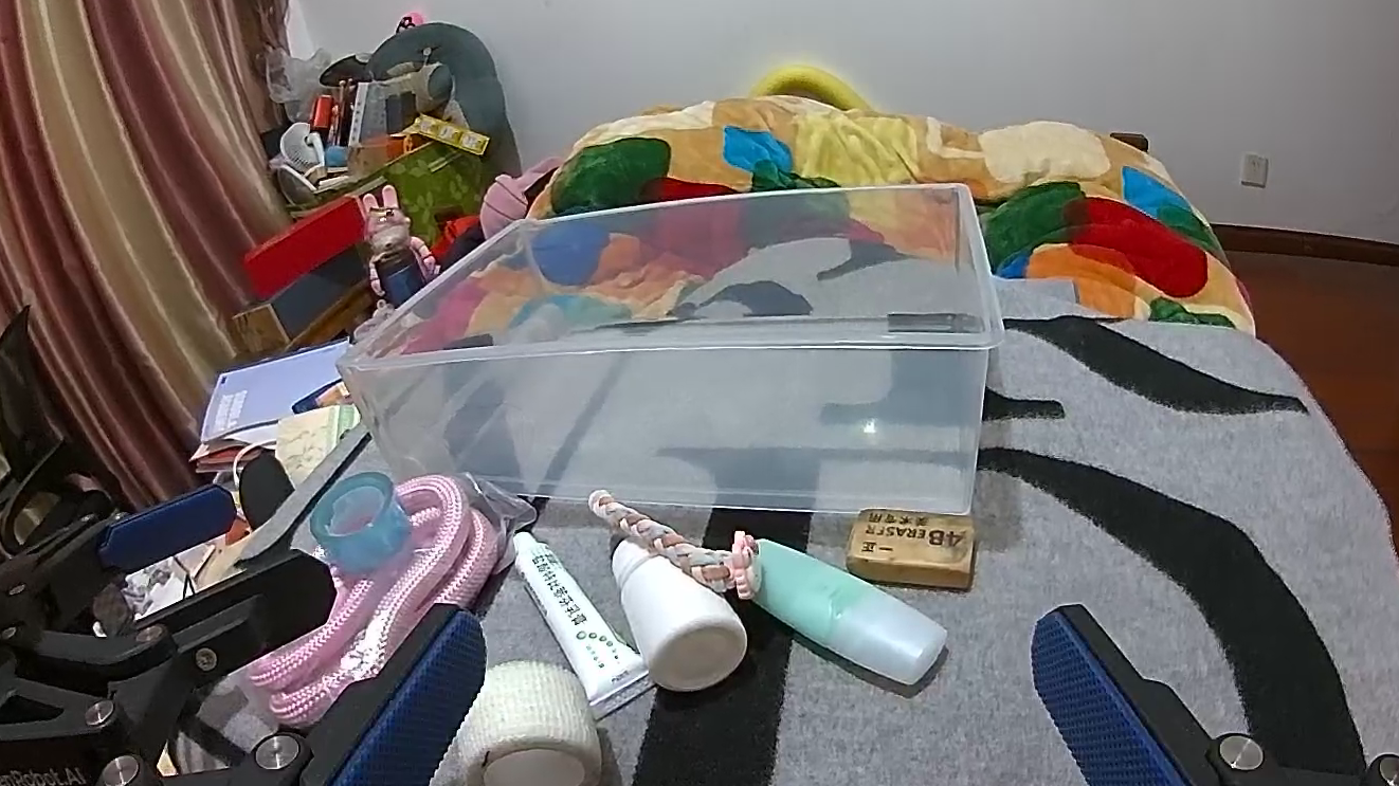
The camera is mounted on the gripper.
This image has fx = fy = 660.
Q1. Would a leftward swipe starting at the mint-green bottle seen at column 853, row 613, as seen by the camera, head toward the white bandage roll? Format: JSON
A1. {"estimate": "yes"}

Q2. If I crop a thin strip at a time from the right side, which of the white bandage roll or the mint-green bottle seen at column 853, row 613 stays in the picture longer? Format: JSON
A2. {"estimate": "the white bandage roll"}

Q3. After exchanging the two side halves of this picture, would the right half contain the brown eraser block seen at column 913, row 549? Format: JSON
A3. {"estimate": "no"}

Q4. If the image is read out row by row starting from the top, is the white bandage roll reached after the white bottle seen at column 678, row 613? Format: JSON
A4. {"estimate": "yes"}

